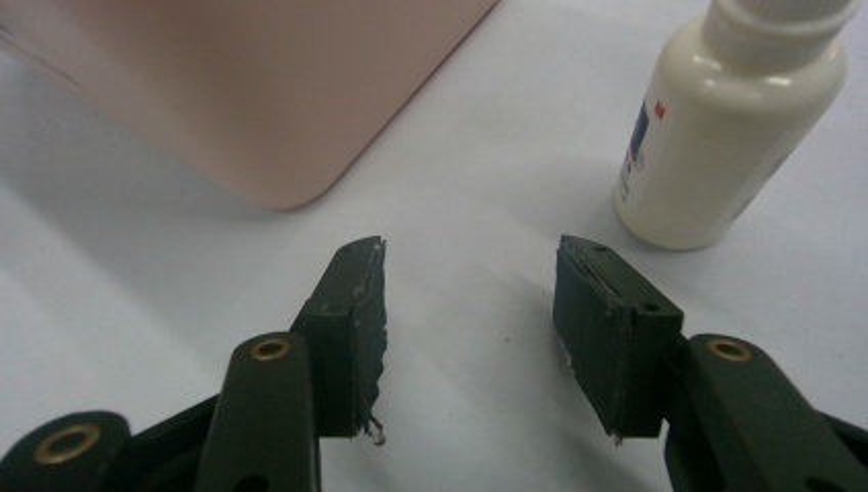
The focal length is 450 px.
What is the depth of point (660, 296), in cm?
7.1
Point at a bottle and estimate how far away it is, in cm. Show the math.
Position in the image: (727, 124)
Endpoints: (663, 48), (789, 154)
Size in the image = √((789 − 663)² + (154 − 48)²) = 165 px
Real size ≈ 3.2 cm
Depth = focal length × real size ÷ size in the image = 450 × 3.2 ÷ 165 = 8.7 cm
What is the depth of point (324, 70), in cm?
12.0
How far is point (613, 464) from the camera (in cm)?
9.9
